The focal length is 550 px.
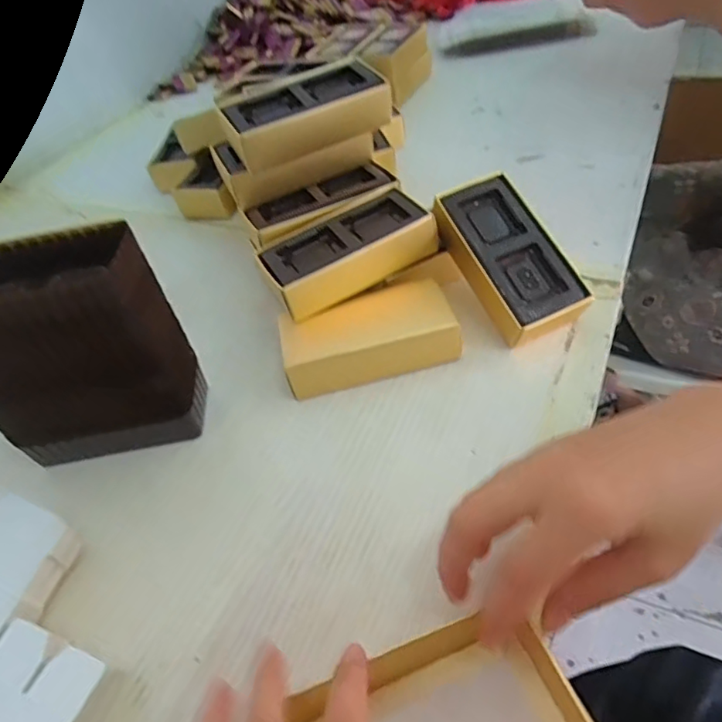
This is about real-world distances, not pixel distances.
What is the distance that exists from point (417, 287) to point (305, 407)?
11.4cm

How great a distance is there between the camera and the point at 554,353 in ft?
1.184

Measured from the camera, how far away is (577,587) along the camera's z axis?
0.702ft

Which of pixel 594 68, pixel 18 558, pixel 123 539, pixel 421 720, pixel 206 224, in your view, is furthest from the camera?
pixel 594 68

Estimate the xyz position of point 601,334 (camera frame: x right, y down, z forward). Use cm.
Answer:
(16.0, -1.8, 36.5)

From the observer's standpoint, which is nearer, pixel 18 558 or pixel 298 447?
pixel 18 558

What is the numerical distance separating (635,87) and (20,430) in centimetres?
66.6

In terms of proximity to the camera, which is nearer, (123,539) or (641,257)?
(123,539)

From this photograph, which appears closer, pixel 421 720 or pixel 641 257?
pixel 421 720

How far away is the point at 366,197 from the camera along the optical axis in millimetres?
407

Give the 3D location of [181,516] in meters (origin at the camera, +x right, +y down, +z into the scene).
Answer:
(-0.104, 0.090, 0.319)

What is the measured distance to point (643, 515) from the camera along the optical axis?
0.655ft

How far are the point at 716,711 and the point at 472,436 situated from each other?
0.793ft

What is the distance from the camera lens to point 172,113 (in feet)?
2.479

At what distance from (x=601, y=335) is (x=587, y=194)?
188 mm

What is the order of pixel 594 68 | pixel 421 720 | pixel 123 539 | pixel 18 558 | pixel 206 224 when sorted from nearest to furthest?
pixel 421 720
pixel 18 558
pixel 123 539
pixel 206 224
pixel 594 68

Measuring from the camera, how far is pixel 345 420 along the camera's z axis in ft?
1.134

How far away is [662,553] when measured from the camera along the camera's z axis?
20.5 centimetres

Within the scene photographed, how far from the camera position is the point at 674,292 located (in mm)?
668

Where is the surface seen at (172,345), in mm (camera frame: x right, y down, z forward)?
(-113, -9, 331)

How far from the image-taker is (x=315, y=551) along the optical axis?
292mm

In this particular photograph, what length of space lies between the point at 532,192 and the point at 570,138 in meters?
0.087

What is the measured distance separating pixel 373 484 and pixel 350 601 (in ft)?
0.209
